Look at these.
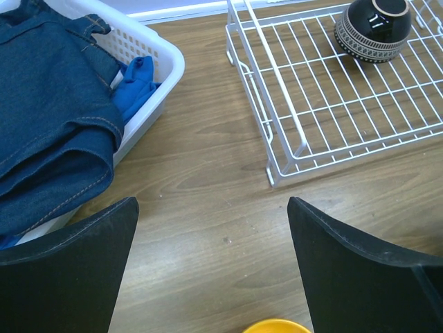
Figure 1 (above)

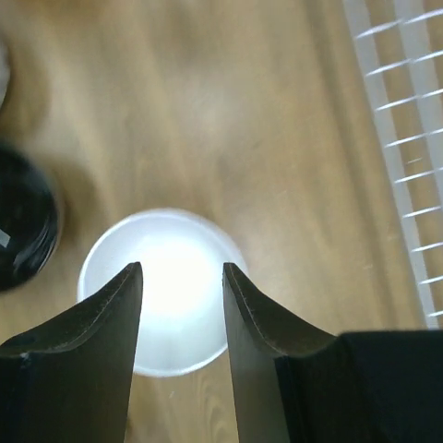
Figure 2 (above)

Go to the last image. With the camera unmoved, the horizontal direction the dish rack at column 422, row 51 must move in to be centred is left.
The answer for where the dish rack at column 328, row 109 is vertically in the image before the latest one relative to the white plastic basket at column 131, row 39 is down.
